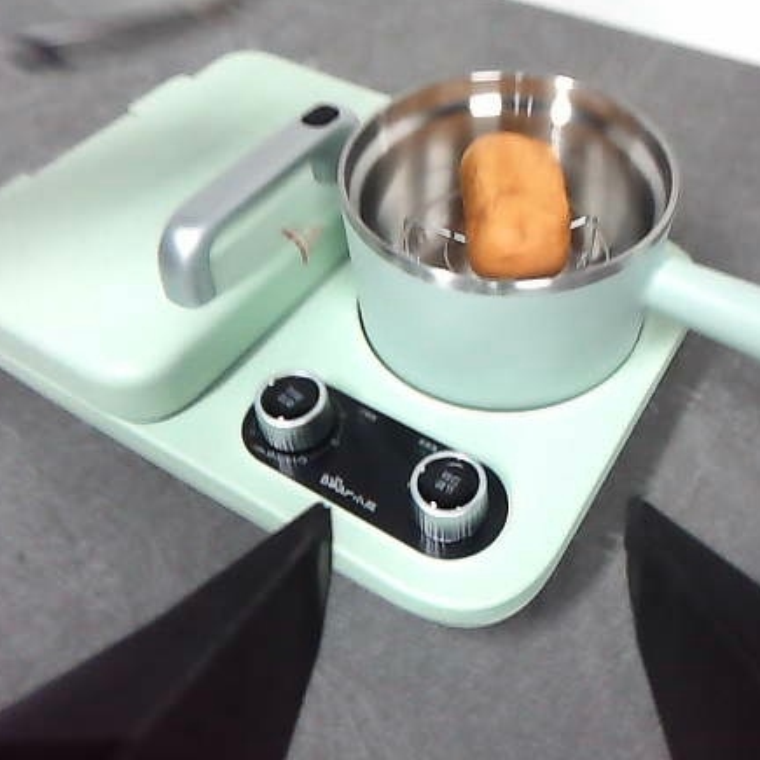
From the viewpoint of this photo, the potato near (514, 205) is 35.6 cm away.
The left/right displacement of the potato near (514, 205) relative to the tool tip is 1.7 cm right.
